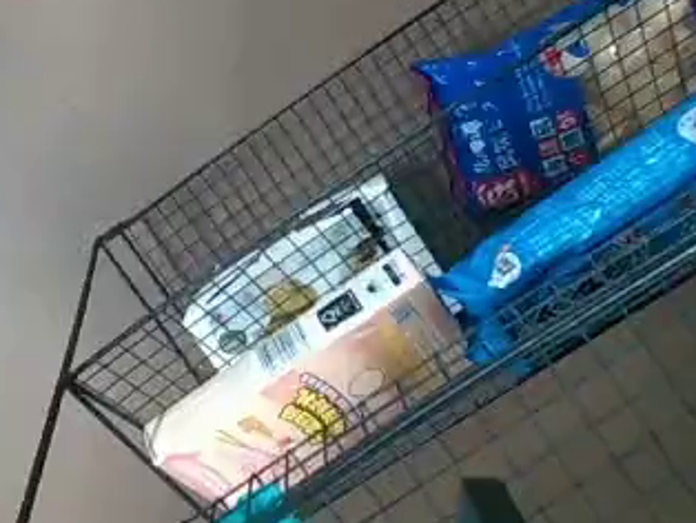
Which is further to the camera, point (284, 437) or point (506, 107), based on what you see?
point (506, 107)

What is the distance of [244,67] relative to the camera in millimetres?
570

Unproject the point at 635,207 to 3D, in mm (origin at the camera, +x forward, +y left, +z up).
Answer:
(390, -125, 25)

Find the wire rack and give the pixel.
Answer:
(256, 229)

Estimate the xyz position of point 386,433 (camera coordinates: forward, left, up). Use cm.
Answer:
(21.1, -0.9, -4.1)

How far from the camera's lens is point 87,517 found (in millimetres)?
632

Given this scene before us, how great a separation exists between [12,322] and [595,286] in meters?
0.405

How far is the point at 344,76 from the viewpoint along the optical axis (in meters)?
0.572

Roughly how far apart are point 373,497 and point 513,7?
1.148 ft

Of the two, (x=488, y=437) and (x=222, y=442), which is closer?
(x=222, y=442)

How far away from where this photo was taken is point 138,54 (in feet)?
1.859

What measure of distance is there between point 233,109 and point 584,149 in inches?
8.94

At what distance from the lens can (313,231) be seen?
53.8 centimetres

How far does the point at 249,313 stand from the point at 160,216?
102 mm

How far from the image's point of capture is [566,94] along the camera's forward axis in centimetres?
52.2

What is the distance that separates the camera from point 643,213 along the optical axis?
392mm

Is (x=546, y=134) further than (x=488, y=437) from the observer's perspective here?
No

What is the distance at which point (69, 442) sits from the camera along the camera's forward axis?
2.034ft
